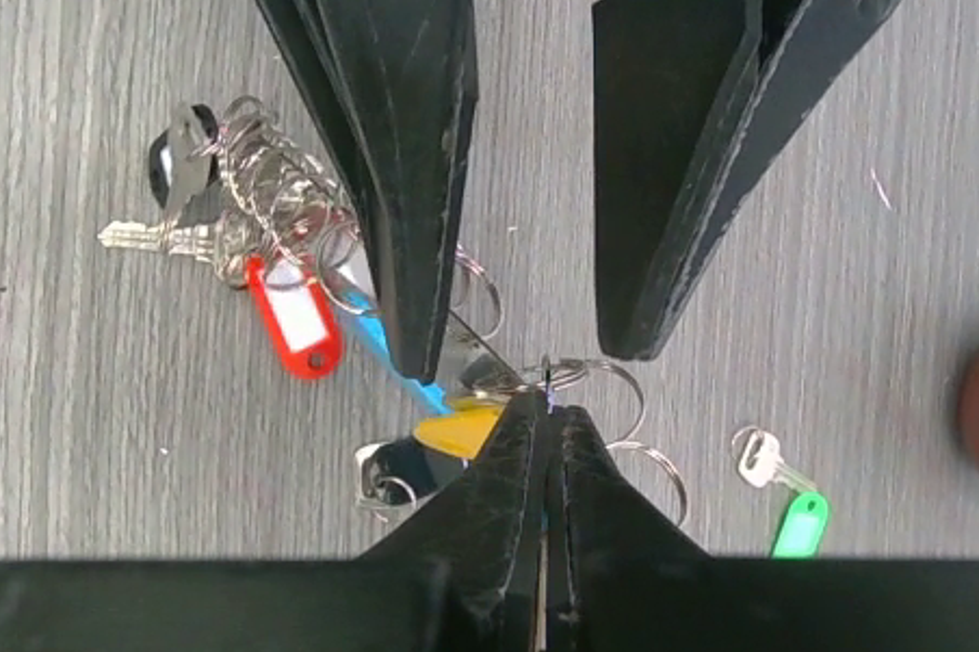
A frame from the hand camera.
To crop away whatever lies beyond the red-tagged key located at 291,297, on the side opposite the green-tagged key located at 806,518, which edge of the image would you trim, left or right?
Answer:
left
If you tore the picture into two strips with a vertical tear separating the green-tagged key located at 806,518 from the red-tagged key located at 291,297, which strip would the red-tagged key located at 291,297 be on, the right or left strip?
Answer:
left
